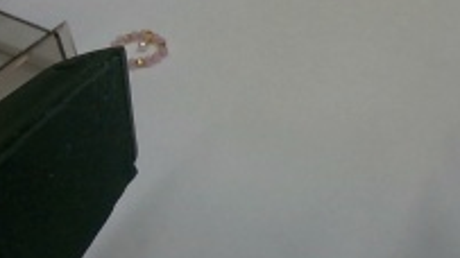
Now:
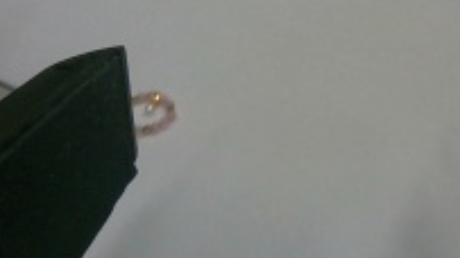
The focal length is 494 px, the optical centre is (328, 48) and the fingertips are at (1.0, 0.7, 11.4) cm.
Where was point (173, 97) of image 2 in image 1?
[165, 36]
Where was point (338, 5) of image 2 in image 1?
out of view
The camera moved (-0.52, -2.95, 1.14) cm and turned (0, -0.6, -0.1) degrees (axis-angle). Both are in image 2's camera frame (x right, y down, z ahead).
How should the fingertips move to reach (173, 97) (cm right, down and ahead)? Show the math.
Same point in image 1: (165, 36)
Lens distortion: small
Without the rotation = (165, 36) rotated by (0, 0.6, 0.1) degrees = (171, 36)
Parallax in y = 36 - 97 = -61 px
Pixels from centre = 36 - 48 = -12 px
Depth = (focal length * move down - pixels from centre * move ahead) / parallax = (494 * (-2.95) - (-12) * 1.14) / (-61) = (-1457.3 - (-13.68)) / (-61) = -1443.62 / (-61) = 23.7 cm
Right of the camera = (x - centre x) * depth / focal length = (173 - 328) * 23.7 / 494 = -7.4 cm
Down from the camera = (y - centre y) * depth / focal length = (97 - 48) * 23.7 / 494 = 2.4 cm
From the fingertips = (right, down, depth) - fingertips = (-7.4, 2.4, 23.7) - (1.0, 0.7, 11.4) = (-8.4, 1.7, 12.3) cm
Between the fingers? no
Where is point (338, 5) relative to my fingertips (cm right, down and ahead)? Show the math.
Same point in image 1: out of view, so can't triangulate
Depth ≈ 30.5 cm
Right of the camera = (x - centre x) * depth / focal length = (338 - 328) * 30.5 / 494 = 0.6 cm
Down from the camera = (y - centre y) * depth / focal length = (5 - 48) * 30.5 / 494 = -2.7 cm
From the fingertips = (right, down, depth) - fingertips = (0.6, -2.7, 30.5) - (1.0, 0.7, 11.4) = (-0.4, -3.4, 19.1) cm
Between the fingers? no
